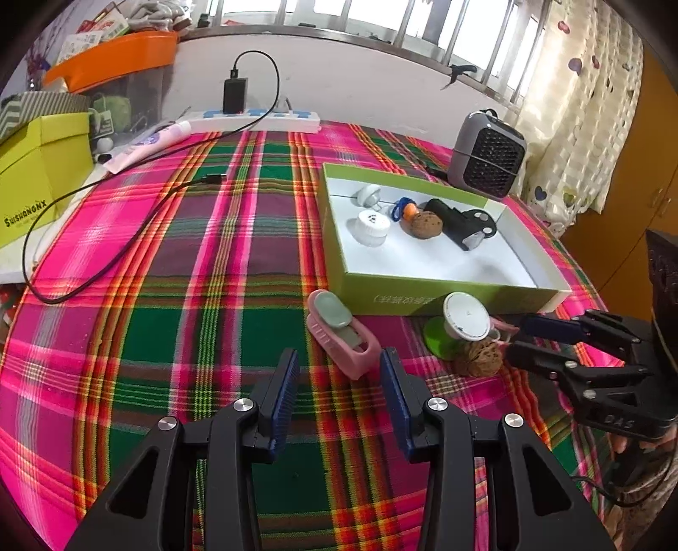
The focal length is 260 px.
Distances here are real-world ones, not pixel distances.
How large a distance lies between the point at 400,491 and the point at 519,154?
0.433 m

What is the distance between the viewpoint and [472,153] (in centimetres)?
29.8

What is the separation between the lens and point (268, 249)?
0.185 m

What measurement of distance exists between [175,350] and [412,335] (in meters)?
0.144

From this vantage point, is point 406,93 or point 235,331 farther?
point 406,93

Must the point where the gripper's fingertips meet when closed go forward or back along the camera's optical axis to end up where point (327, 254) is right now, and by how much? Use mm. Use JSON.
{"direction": "forward", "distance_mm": 46}

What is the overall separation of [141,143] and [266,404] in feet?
1.257

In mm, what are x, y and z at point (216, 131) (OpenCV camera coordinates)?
(-204, -261, 342)

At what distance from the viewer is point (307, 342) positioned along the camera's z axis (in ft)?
0.472

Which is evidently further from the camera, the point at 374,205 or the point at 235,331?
the point at 374,205

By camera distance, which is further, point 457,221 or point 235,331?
point 457,221

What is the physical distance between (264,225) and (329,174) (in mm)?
83

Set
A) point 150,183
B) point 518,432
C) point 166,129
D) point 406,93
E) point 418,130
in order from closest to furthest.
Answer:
point 518,432 < point 150,183 < point 166,129 < point 406,93 < point 418,130

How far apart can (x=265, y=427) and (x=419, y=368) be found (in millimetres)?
104

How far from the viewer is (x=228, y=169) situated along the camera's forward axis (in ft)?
0.836

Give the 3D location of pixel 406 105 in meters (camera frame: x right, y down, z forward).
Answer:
(0.169, -0.457, 0.522)

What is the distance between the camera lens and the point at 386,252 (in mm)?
208

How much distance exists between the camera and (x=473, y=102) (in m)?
0.517

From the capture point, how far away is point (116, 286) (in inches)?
5.26

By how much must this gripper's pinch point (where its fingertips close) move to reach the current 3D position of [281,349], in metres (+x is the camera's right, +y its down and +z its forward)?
(-0.031, -0.001, 0.007)

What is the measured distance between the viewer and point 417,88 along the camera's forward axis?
0.488 m

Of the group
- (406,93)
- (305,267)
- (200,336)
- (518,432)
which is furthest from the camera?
(406,93)

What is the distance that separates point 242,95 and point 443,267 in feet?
1.347

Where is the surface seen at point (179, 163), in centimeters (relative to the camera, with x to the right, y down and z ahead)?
(-19.7, -15.5, 25.3)

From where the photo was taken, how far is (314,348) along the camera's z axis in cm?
14.2

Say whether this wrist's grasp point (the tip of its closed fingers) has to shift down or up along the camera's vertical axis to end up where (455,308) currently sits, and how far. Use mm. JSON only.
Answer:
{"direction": "up", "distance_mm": 23}

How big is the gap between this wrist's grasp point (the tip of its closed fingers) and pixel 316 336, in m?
0.018
